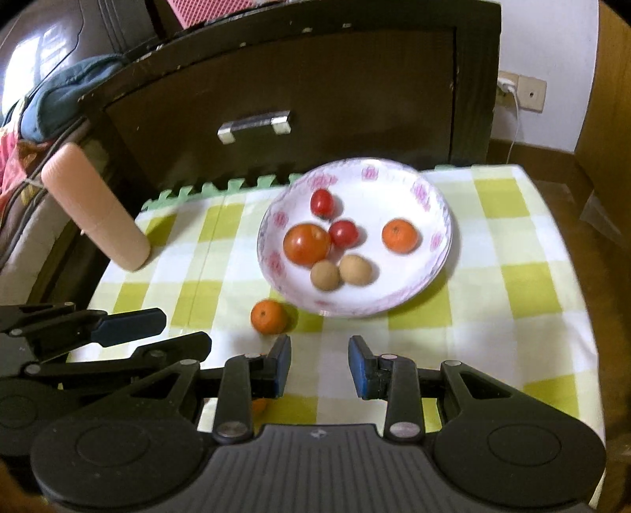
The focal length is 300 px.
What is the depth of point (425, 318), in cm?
23.9
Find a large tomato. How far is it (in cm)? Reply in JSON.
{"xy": [307, 243], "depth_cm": 25.7}
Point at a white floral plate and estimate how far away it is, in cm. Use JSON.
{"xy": [437, 268], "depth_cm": 22.1}
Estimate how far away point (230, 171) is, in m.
0.389
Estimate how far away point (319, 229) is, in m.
0.262
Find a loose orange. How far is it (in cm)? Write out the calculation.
Pixel: (269, 317)
Edges: (250, 317), (291, 317)
Apparent size = 291 − 250 = 41 px
True size ≈ 3.6 cm
Depth = focal length × true size / apparent size = 300 × 3.6 / 41 = 26.3 cm
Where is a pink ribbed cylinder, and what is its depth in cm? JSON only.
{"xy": [94, 205], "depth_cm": 25.8}
